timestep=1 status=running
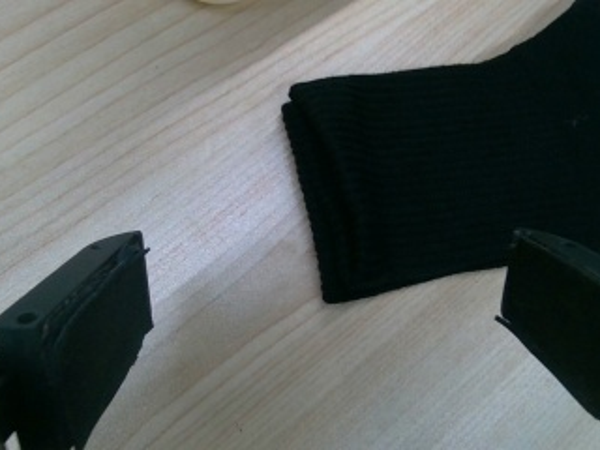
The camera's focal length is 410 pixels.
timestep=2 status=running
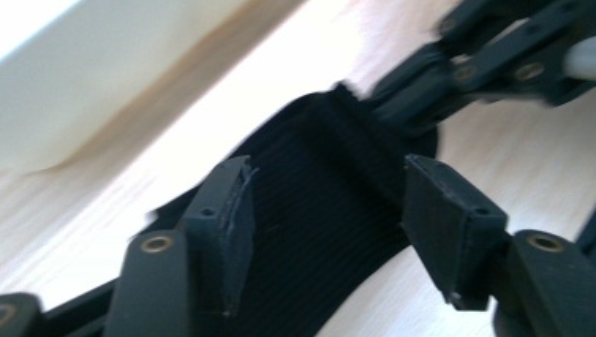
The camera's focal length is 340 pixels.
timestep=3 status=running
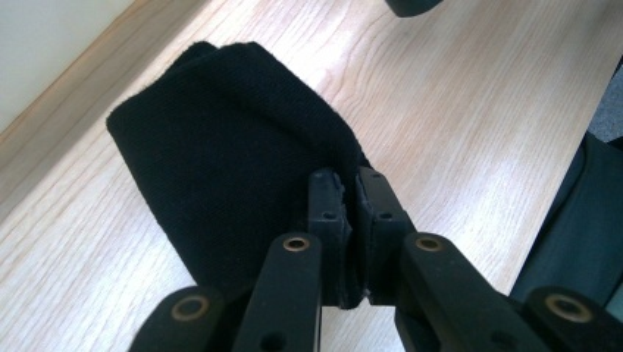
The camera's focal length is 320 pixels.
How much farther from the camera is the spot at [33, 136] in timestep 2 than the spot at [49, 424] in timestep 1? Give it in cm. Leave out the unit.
7.4

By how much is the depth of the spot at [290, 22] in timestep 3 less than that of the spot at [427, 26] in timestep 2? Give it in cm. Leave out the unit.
4.6

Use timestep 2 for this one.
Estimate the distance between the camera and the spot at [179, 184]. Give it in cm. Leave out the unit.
16.8

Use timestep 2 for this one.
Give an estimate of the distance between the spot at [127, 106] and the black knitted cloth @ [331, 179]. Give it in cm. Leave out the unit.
11.0

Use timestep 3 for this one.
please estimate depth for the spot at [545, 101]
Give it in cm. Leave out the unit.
17.0

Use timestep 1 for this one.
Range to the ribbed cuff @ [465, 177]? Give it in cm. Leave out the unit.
15.4

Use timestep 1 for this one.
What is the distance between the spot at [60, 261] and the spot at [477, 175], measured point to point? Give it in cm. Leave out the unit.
15.1

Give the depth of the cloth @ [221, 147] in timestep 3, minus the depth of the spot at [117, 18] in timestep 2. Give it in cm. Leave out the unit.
-2.2

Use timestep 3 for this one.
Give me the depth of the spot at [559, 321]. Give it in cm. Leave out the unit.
5.2

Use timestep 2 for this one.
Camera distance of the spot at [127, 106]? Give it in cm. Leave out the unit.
17.3

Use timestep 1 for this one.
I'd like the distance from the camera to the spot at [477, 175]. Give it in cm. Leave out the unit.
15.4

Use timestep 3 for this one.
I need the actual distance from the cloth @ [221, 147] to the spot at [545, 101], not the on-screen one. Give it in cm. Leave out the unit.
17.3

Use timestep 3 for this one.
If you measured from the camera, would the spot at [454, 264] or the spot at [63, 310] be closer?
spot at [454, 264]

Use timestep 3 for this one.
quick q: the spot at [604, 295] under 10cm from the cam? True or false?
false

